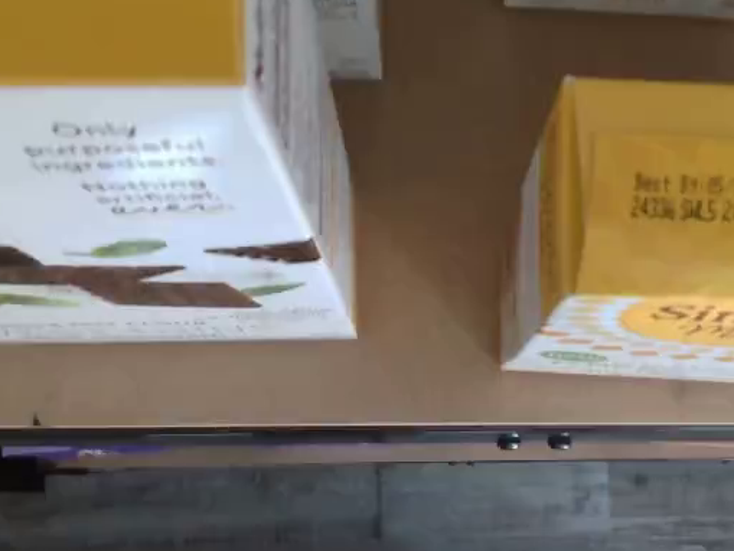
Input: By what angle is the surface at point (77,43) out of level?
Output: 2 deg
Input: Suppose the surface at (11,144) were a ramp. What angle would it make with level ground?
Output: 87 deg
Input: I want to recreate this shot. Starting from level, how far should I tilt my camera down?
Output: 77 deg
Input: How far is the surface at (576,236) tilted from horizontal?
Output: 59 deg
